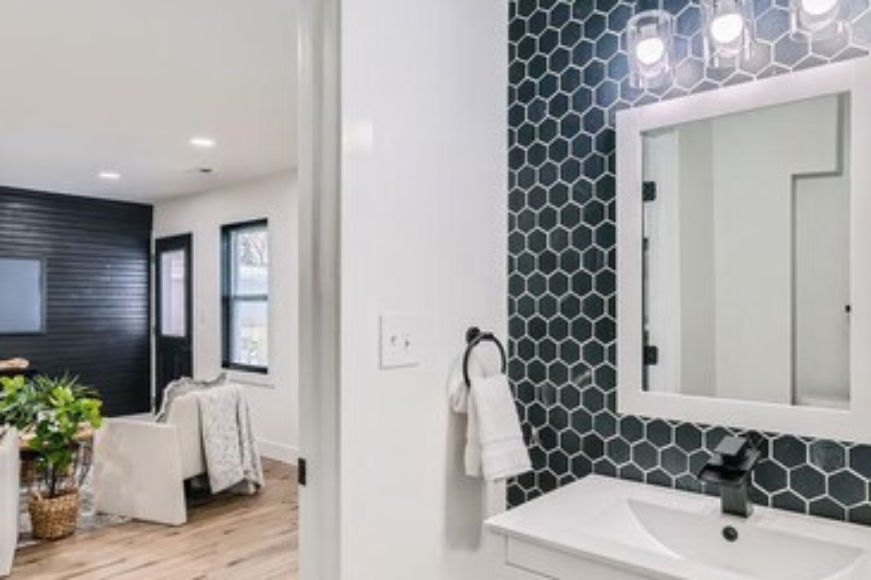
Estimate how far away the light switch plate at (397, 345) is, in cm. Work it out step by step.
Opposite edges: (398, 314), (398, 368)
Physical span: about 13.5 cm
Span in pixels = 368 - 314 = 54 px
Focal length: about 640 px
Depth = focal length * physical span / span in pixels = 640 * 13.5 / 54 = 160.0 cm
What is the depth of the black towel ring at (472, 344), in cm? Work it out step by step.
Opposite edges: (468, 327), (468, 387)
Physical span: about 16.8 cm
Span in pixels = 387 - 327 = 60 px
Depth = focal length * physical span / span in pixels = 640 * 16.8 / 60 = 179.2 cm
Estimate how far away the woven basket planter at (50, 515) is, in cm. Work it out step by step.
Opposite edges: (53, 495), (53, 541)
Physical span: about 25.9 cm
Span in pixels = 541 - 495 = 46 px
Depth = focal length * physical span / span in pixels = 640 * 25.9 / 46 = 360.3 cm
